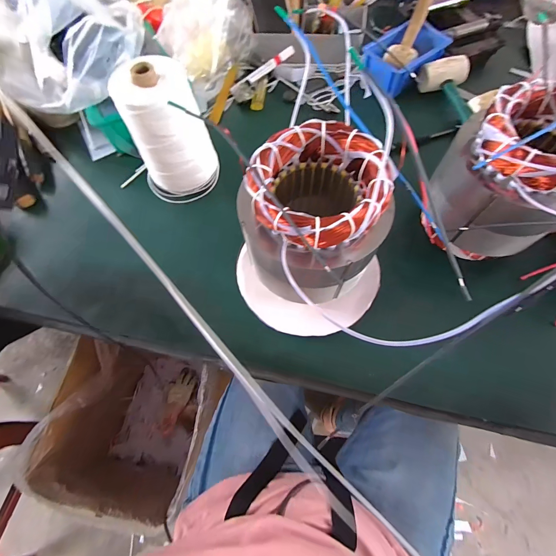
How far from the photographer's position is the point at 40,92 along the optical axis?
431mm

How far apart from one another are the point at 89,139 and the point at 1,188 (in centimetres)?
38.6

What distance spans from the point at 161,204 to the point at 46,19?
0.980 ft

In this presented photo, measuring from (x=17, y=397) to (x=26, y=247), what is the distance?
103.1cm

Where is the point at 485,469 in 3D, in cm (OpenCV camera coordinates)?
(68.6, 63.4, 96.9)

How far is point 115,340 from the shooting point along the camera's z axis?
0.412 metres

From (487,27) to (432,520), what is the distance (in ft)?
2.933

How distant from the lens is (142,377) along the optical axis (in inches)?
40.19

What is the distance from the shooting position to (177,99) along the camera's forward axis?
39.8 cm

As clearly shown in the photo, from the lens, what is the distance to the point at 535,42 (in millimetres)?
618

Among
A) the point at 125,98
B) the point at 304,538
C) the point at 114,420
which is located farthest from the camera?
the point at 114,420

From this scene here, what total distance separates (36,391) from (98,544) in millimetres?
566

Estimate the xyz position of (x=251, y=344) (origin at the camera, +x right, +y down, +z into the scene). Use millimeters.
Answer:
(-36, 90, 393)

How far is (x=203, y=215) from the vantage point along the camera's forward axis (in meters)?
0.515

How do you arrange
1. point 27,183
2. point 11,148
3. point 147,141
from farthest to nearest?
point 27,183 > point 147,141 > point 11,148

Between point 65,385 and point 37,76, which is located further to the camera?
point 65,385

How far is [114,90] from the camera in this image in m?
0.375

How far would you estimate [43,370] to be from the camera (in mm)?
1109

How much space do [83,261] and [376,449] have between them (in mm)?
578

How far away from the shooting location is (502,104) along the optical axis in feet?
1.003

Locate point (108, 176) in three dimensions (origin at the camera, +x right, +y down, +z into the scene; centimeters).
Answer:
(-30.6, -18.4, 53.0)

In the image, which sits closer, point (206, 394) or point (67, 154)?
point (67, 154)

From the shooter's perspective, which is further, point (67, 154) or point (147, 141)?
point (67, 154)
